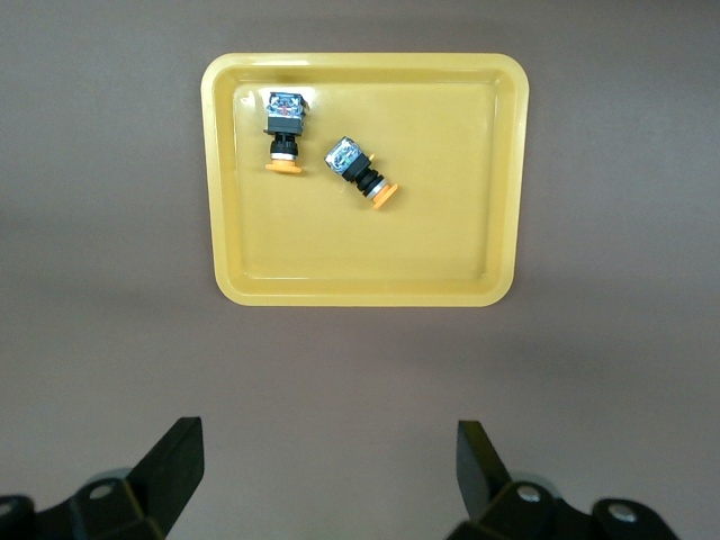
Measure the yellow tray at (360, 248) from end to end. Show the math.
Physical size: about 33.5 cm
Endpoints: (207, 180), (521, 180)
Size in pixels = 521 - 207 = 314 px
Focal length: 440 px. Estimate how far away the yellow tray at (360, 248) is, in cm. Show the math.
Depth = focal length * physical size / size in pixels = 440 * 33.5 / 314 = 46.9 cm
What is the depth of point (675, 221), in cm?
49.2
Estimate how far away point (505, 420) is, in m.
0.56
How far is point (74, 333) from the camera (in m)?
0.54
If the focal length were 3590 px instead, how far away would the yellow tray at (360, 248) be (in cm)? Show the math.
Depth = focal length * physical size / size in pixels = 3590 * 33.5 / 314 = 383.0 cm
